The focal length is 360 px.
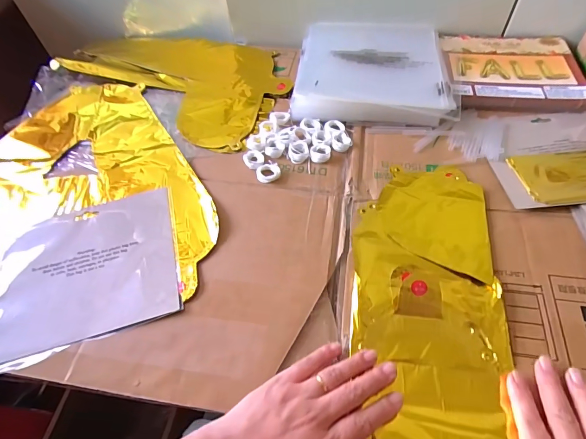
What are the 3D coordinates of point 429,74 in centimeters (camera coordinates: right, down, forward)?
(19.9, -21.2, 52.6)

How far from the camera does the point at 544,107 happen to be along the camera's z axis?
50.0cm

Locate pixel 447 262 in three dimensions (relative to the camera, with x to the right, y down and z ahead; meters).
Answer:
(0.163, 0.045, 0.378)

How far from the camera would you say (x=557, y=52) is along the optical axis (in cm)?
55.8

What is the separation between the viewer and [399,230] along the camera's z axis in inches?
15.94

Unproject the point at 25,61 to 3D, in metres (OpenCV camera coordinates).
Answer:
(-0.646, -0.383, 0.890)

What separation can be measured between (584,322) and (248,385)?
0.320m

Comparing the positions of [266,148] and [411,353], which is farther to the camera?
[266,148]

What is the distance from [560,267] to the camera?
369 millimetres

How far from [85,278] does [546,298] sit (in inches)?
18.94

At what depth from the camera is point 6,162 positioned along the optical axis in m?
0.512

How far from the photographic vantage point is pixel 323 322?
1.170ft

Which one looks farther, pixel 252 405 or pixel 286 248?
pixel 286 248

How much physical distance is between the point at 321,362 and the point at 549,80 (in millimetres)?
515

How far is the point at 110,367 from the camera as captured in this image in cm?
34.6

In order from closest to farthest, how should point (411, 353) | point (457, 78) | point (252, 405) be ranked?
point (252, 405)
point (411, 353)
point (457, 78)

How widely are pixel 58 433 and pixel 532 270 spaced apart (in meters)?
0.908

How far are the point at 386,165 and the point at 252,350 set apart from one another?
27.8cm

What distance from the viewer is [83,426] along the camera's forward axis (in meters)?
0.799

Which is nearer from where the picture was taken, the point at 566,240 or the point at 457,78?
the point at 566,240

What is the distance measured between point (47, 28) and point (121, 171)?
643 millimetres

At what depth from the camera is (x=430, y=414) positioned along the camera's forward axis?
302 mm

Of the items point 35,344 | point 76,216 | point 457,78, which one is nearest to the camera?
point 35,344
